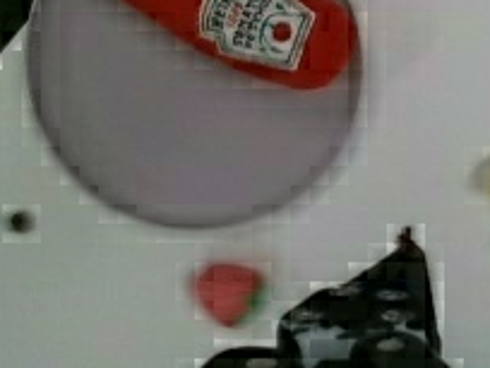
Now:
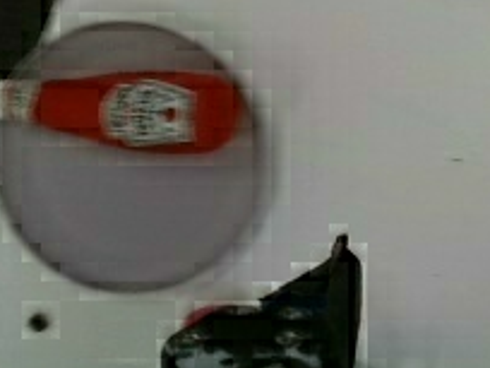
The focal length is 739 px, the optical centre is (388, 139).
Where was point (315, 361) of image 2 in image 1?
on the gripper
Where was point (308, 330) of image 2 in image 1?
on the gripper
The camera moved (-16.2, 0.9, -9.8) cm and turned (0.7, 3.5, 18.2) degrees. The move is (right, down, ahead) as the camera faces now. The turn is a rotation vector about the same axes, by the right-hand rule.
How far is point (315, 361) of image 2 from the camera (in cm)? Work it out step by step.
In image 1: it moves with the camera, so can't triangulate
Estimated depth ≈ 10.9 cm
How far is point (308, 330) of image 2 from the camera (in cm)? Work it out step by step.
In image 1: it moves with the camera, so can't triangulate
Estimated depth ≈ 11.7 cm
